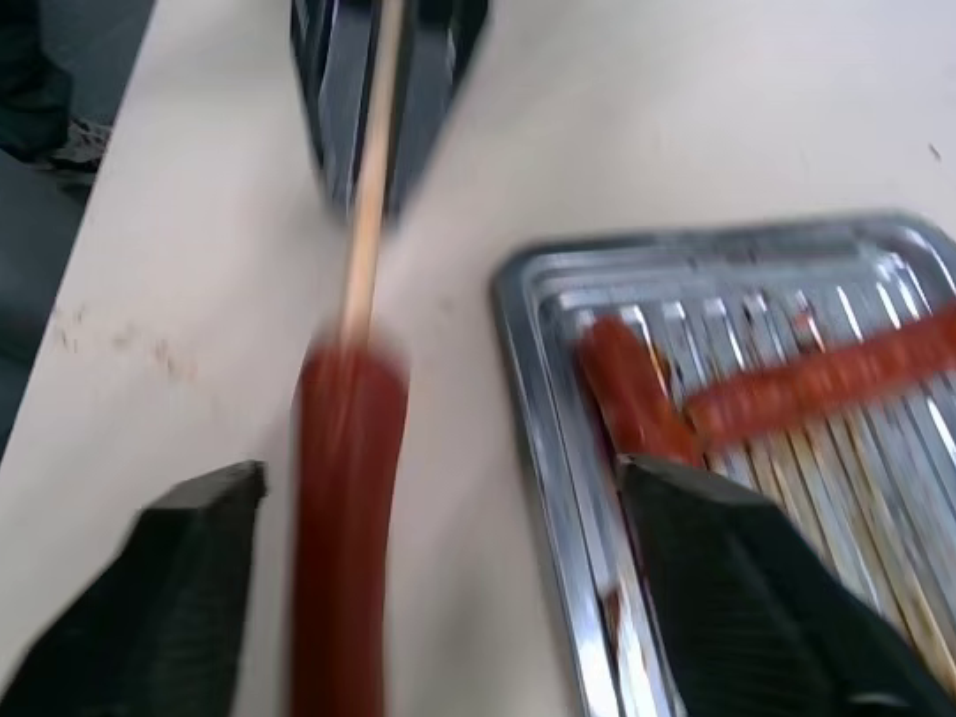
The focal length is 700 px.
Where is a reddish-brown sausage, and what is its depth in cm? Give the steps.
Location: (642, 419)
Endpoints: (603, 417), (663, 385)
Apparent size = √((663 - 603)² + (417 - 385)²) = 68 px
Actual size ≈ 1.8 cm
Depth = focal length · actual size / apparent size = 700 · 1.8 / 68 = 18.5 cm
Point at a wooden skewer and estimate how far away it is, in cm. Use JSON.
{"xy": [379, 124], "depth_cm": 11.3}
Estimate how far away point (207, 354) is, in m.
0.186
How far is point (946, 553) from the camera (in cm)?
17.8
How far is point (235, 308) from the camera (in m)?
0.192
